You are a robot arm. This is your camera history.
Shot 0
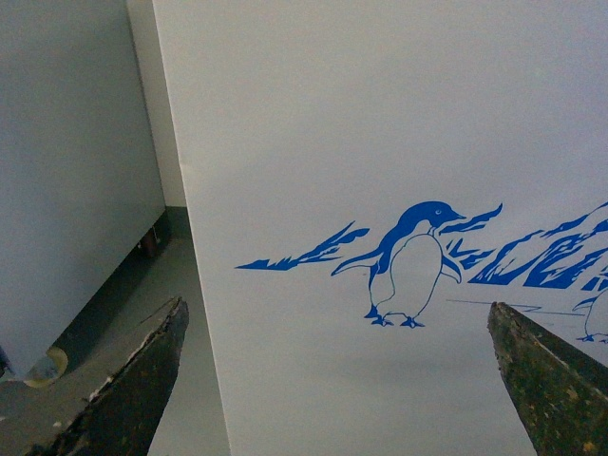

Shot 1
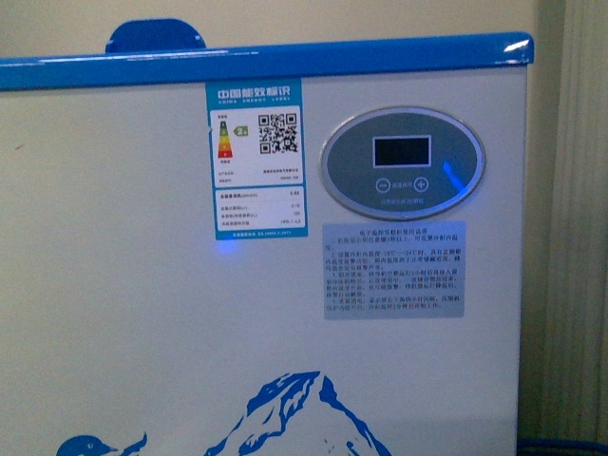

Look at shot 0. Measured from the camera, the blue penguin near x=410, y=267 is 31.3 centimeters away.
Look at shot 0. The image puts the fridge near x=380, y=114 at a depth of 25.1 centimeters.
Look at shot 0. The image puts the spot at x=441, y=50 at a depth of 22.7 centimeters.
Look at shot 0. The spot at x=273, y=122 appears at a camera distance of 26.2 centimeters.
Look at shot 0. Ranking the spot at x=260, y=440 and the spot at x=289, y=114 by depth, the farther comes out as the spot at x=260, y=440.
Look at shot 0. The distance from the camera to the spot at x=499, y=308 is 9.7 centimeters.
